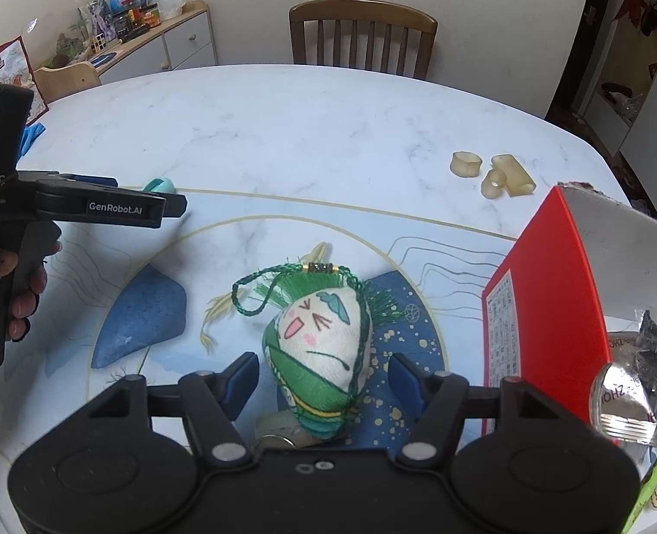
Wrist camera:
Input: is the point at x=338, y=196 closer than 14 cm to the camera
(Y/N)
Output: N.
Input: Along the camera's depth axis, how much farther is the point at x=163, y=116 than the point at x=124, y=385? Measure in cm.
Output: 29
Input: What is the distance between the point at x=202, y=343 and the point at x=338, y=196, measured point to point? Measure in cm.
Output: 16
Input: how much further back is the point at x=579, y=169 compared to the point at x=202, y=343
Measure in cm.
Output: 13
Input: Which has the lower depth value, the point at x=255, y=196 or the point at x=334, y=125?
Output: point at x=255, y=196
Input: Tell me how far it is between the point at x=124, y=385 and the point at x=334, y=125. Measure in cm.
Output: 33
